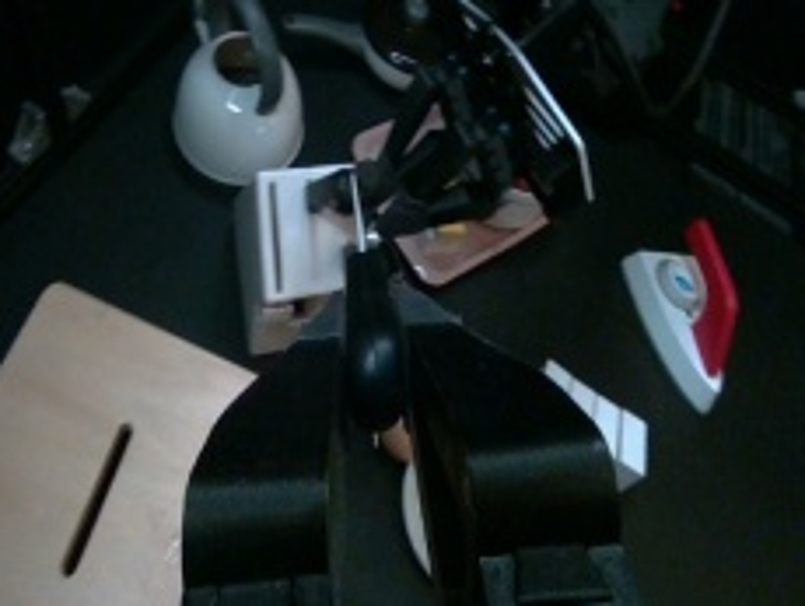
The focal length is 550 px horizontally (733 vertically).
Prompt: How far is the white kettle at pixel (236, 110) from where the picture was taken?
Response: It's about 48.0 centimetres away.

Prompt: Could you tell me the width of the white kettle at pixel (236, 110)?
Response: Approximately 10.1 centimetres.

